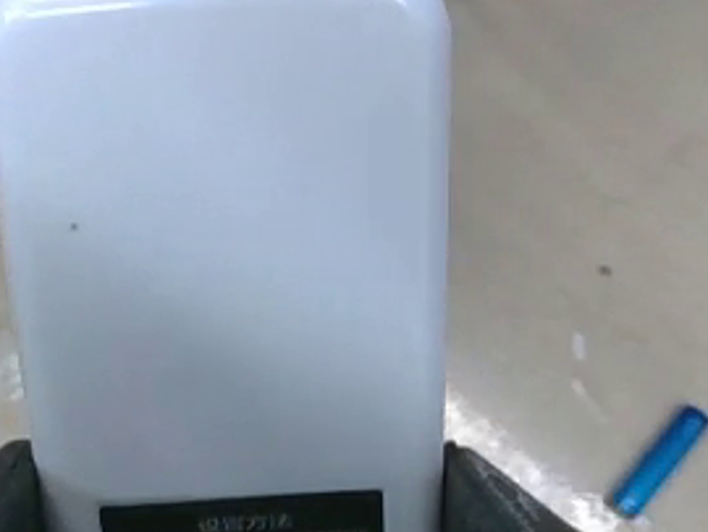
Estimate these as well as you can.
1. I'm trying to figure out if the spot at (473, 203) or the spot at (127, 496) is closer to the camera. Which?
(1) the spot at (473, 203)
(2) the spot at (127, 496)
(2) the spot at (127, 496)
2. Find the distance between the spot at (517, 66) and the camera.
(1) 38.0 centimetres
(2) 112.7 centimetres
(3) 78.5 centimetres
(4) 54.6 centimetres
(1) 38.0 centimetres
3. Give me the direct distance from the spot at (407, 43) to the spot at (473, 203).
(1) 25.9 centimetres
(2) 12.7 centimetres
(1) 25.9 centimetres
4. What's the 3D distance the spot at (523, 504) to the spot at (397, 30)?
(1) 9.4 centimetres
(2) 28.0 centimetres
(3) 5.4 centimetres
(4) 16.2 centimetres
(3) 5.4 centimetres
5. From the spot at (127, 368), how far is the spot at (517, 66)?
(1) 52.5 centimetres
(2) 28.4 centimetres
(2) 28.4 centimetres
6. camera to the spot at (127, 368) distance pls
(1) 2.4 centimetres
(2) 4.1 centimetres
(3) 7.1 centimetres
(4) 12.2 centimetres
(4) 12.2 centimetres
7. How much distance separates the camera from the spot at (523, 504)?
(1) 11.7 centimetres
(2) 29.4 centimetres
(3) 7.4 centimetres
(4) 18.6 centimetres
(1) 11.7 centimetres
